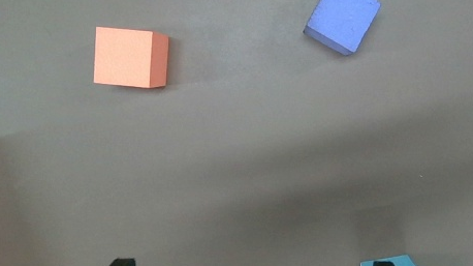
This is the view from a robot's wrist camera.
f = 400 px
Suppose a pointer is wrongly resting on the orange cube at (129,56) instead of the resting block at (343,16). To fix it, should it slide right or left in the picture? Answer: right
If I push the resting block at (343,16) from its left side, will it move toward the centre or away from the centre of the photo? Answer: away from the centre
